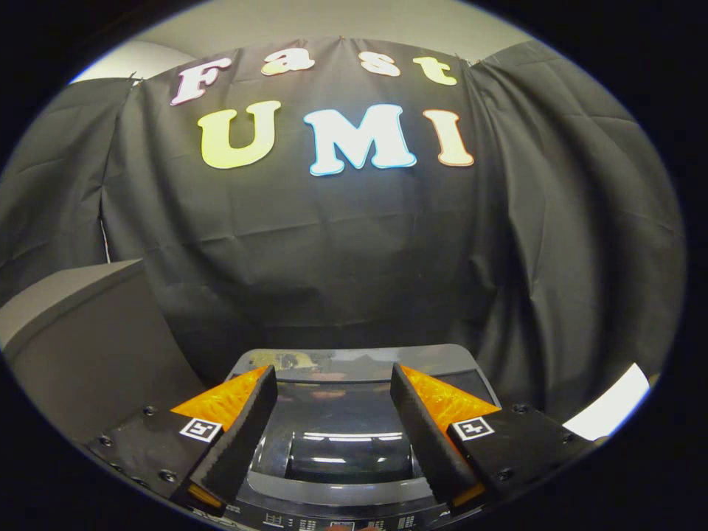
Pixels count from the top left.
Is the point at x=217, y=352 more distant from the camera than 200 cm? Yes or no? no
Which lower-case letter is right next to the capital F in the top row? The lower-case letter a is right next to the capital F.
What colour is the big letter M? The big letter M is white with a blue edge.
What's the depth of the black cloth wall at x=339, y=257 in this frame, in cm? 78.6 cm
Find the distance between the point at x=238, y=318 and the camera. (in cm) 81.3 cm
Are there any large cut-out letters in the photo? Yes, there are.
The point at x=346, y=175 is how far from the black cloth wall at x=339, y=257, in cm? 31.2 cm
